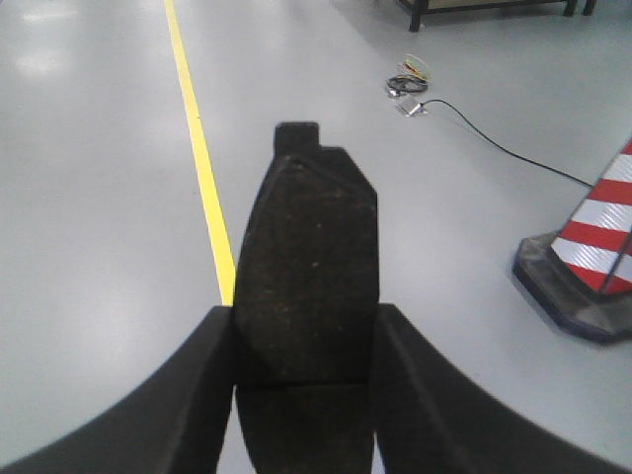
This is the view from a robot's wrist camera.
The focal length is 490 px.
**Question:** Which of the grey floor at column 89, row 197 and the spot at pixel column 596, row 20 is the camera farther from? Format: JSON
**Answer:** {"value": "spot at pixel column 596, row 20"}

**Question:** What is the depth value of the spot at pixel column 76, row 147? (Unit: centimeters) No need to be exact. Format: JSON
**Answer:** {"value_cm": 193}

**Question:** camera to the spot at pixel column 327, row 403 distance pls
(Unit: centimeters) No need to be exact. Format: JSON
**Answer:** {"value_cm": 13}

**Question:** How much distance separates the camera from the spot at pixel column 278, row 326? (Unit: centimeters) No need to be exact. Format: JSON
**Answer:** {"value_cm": 12}

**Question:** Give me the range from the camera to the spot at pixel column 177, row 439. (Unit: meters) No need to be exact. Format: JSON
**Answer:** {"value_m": 0.07}

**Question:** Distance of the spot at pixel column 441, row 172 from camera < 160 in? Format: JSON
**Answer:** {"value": true}

